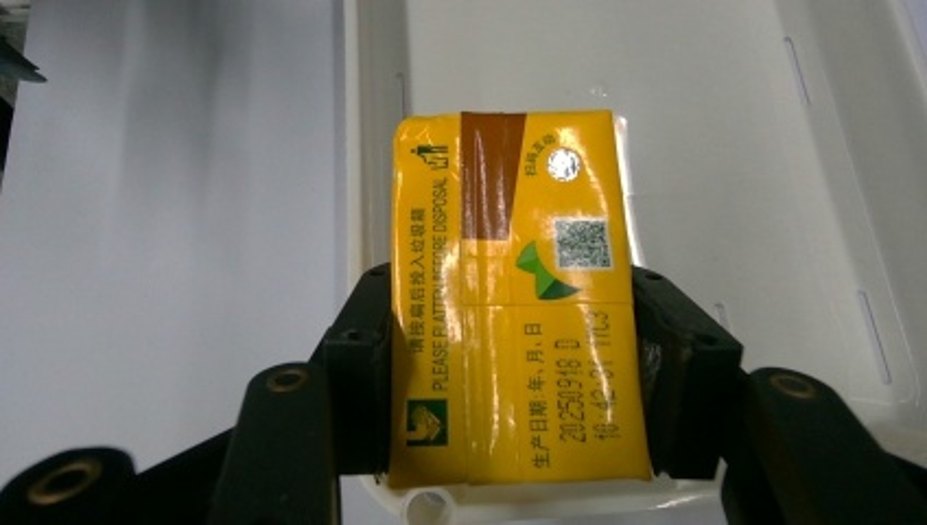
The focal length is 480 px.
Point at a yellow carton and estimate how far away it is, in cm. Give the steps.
Location: (517, 390)
Edges: (507, 115), (520, 480)
Size in pixels = sqrt((520 - 507)**2 + (480 - 115)**2) = 365 px
Physical size ~ 6.0 cm
Distance = focal length * physical size / size in pixels = 480 * 6.0 / 365 = 7.9 cm
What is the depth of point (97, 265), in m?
0.20
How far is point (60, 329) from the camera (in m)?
0.20
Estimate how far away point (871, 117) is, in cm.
18.2
